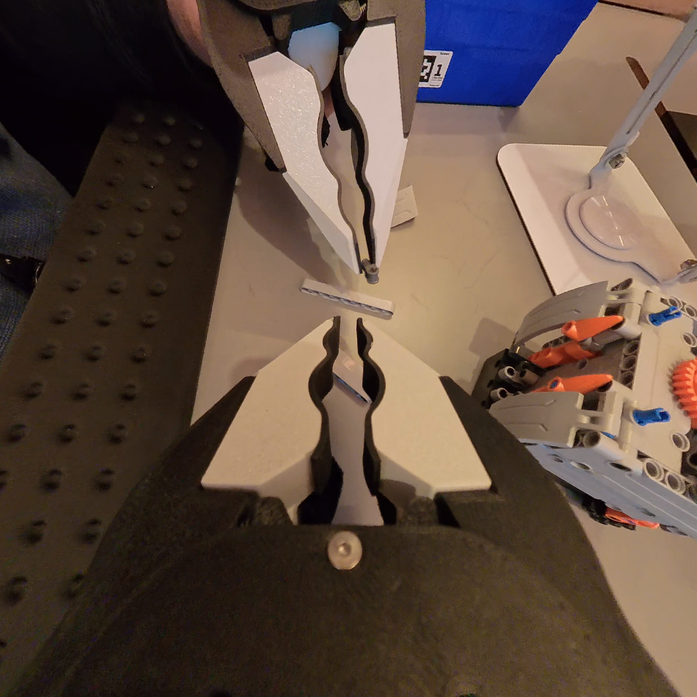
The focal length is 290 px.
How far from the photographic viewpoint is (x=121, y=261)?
0.609 feet

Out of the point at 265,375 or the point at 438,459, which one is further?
the point at 265,375

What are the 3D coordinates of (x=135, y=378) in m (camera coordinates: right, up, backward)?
(-0.118, -0.017, -0.162)

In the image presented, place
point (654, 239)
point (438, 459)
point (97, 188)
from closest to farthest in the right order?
point (438, 459)
point (97, 188)
point (654, 239)

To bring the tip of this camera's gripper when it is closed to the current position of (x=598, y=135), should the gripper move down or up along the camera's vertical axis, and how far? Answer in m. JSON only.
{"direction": "up", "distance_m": 0.234}

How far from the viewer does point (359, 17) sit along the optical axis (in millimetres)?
120

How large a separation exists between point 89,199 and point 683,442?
0.34 meters

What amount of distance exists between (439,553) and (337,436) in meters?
0.14

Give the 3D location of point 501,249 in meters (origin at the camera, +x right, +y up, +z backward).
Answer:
(0.136, 0.088, -0.260)

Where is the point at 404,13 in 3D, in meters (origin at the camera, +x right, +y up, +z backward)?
(0.023, 0.140, -0.122)

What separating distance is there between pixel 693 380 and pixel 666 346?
0.02 metres

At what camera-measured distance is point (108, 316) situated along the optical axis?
6.79 inches

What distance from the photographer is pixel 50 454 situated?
0.14m

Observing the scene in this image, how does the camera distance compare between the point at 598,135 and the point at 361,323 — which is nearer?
the point at 361,323

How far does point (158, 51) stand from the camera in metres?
0.20

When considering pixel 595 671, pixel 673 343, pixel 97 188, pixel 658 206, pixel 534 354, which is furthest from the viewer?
pixel 658 206

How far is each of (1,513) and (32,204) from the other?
7.75 inches

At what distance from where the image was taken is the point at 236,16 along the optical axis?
0.11 metres

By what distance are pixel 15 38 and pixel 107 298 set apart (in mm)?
195

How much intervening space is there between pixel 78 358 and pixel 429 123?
1.214 feet

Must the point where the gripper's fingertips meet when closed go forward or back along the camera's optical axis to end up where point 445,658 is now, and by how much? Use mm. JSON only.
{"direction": "back", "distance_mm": 114}

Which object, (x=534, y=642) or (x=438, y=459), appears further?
(x=438, y=459)

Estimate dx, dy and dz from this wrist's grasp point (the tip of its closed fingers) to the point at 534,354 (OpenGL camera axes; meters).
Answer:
(0.111, -0.018, -0.023)

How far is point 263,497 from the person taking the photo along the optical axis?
0.06 metres

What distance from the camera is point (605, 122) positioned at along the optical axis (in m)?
0.35

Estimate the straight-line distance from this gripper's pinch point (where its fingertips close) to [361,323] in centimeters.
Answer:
2.8

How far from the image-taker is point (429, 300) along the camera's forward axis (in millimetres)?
232
